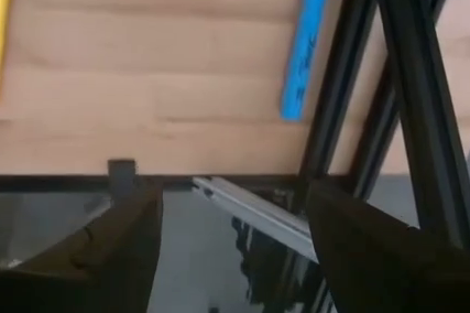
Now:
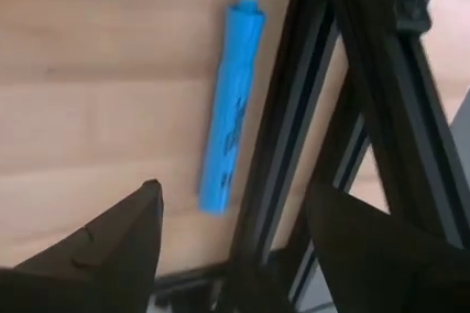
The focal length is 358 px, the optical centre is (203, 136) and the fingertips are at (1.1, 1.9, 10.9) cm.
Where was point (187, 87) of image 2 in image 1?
[279, 28]
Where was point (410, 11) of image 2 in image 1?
out of view
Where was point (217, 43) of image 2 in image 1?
out of view
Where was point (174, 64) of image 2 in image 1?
[272, 12]
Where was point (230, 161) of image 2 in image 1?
[303, 79]
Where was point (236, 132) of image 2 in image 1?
[308, 59]
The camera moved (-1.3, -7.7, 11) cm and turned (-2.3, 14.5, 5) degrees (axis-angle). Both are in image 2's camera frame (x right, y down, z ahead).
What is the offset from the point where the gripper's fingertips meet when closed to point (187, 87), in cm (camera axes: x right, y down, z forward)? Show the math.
In image 1: (279, 28)
Lens distortion: small
With the camera's turn undone = (279, 28) rotated by (2.3, -14.5, -5) degrees = (178, 12)
Shift in y = 12 - 87 = -75 px
Pixels from centre = 12 - 136 = -124 px
Depth = (focal length * move down - pixels from centre * move ahead) / shift = (358 * (-7.7) - (-124) * 11) / (-75) = (-2756.6 - (-1364)) / (-75) = -1392.6 / (-75) = 18.6 cm
Right of the camera = (x - centre x) * depth / focal length = (187 - 203) * 18.6 / 358 = -0.8 cm
Down from the camera = (y - centre y) * depth / focal length = (87 - 136) * 18.6 / 358 = -2.5 cm
Offset = (right, down, depth) - fingertips = (-0.8, -2.5, 18.6) - (1.1, 1.9, 10.9) = (-1.9, -4.4, 7.7) cm
Would closing now pinch that exact spot? no
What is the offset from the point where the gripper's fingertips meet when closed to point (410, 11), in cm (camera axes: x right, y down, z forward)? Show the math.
In image 1: out of view, so can't triangulate
Depth by eye ~ 12.9 cm
Right of the camera ~ 7.6 cm
Down from the camera ~ -4.6 cm
Offset = (right, down, depth) - fingertips = (7.6, -4.6, 12.9) - (1.1, 1.9, 10.9) = (6.5, -6.5, 2.0) cm
Would closing now pinch that exact spot? no
